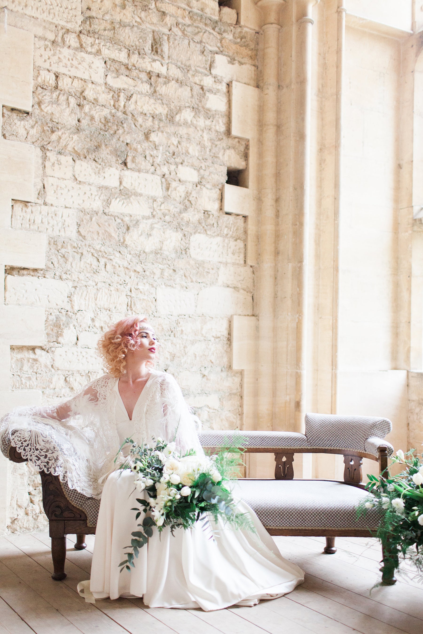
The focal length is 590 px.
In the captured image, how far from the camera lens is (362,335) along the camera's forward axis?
490 cm

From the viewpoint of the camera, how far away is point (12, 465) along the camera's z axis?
3752 millimetres

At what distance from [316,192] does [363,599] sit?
3044mm

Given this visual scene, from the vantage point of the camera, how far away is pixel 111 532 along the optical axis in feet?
8.83

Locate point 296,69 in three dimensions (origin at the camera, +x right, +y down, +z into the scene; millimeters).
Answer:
(666, -1942, 4660)

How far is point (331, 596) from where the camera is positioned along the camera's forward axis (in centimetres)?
283

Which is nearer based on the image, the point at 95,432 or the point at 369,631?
the point at 369,631

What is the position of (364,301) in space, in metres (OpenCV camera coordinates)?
(1.27, -0.13, 4.93)

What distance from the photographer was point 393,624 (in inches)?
99.7

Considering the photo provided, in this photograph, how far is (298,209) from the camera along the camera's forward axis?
462 centimetres

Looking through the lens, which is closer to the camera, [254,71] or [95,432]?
[95,432]

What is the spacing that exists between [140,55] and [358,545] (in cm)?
365

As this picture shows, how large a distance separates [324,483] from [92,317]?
1858mm

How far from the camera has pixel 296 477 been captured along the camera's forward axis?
4.58m

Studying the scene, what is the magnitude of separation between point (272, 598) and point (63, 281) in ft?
7.60

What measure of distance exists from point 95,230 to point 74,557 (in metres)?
2.08

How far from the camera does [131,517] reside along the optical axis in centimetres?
269

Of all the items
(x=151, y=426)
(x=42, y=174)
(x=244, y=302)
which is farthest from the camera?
(x=244, y=302)

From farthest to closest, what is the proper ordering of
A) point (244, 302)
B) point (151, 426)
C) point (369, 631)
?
point (244, 302)
point (151, 426)
point (369, 631)

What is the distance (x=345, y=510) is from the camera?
282cm

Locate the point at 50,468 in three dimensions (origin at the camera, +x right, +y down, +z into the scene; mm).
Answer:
(-772, 723, 2842)

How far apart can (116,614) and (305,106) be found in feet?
12.3

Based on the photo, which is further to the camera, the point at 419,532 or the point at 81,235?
the point at 81,235
